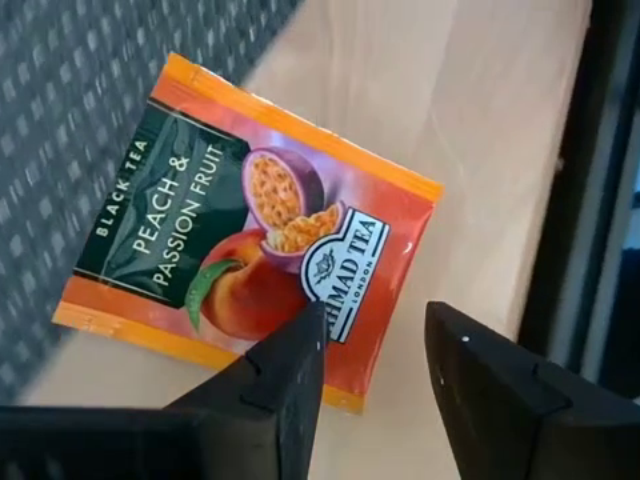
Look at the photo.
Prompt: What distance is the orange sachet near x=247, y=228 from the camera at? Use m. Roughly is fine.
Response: 0.11

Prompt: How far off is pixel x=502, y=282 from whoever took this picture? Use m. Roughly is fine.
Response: 0.13

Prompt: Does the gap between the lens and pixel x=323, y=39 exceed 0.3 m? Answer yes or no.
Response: No

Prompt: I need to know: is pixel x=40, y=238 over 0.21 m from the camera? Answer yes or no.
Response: No

